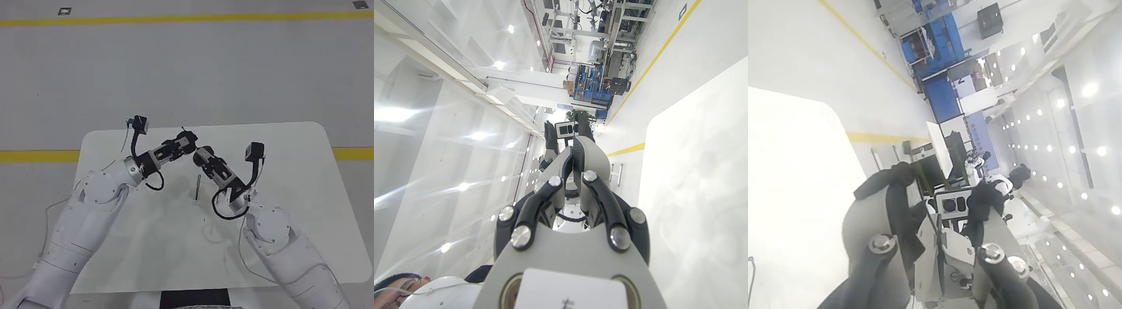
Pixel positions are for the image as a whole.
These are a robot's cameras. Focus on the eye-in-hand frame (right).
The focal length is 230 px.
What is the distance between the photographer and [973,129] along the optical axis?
6.63 meters

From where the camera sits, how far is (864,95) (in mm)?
2892

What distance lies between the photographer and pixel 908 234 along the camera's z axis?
10.5 centimetres

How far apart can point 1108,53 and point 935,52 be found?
3.54 meters

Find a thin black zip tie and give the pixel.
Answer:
(939, 256)

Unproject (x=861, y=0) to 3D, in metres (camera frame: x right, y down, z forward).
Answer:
(-1.181, -2.419, 4.385)

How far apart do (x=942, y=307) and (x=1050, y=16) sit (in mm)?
6439

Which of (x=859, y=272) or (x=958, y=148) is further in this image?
(x=958, y=148)

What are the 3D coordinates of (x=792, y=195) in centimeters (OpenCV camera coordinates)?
(-25.5, 7.8, 42.0)

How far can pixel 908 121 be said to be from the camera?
14.514 ft

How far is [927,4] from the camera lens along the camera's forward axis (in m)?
5.31

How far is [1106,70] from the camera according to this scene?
487.4cm

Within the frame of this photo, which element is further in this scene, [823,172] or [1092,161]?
[1092,161]

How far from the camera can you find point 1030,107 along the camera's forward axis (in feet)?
23.05

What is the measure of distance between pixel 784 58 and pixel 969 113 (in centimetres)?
538.0

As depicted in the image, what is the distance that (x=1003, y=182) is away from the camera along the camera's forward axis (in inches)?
99.16

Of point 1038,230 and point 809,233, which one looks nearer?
point 809,233

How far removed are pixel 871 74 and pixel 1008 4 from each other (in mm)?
3447
